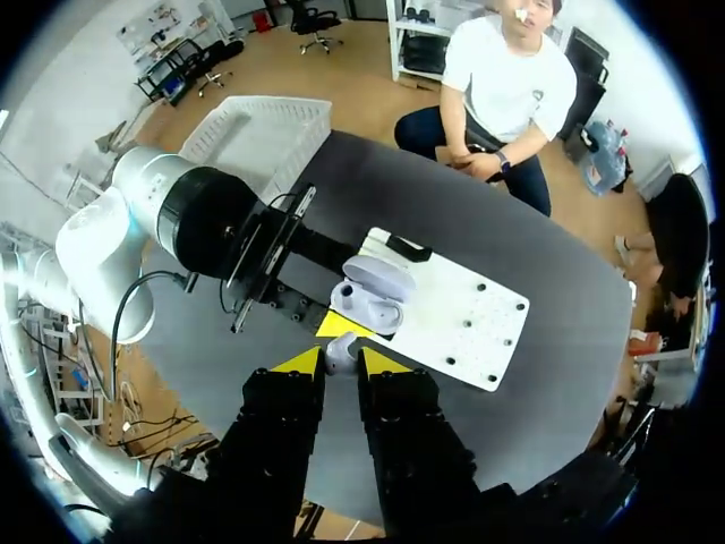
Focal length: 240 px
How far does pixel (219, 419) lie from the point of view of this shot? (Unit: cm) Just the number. 34
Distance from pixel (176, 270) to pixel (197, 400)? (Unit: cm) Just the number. 29
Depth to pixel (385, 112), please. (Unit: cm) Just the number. 145
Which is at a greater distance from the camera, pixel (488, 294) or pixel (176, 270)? pixel (176, 270)
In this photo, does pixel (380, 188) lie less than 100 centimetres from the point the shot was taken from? Yep.
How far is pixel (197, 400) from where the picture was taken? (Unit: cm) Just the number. 35
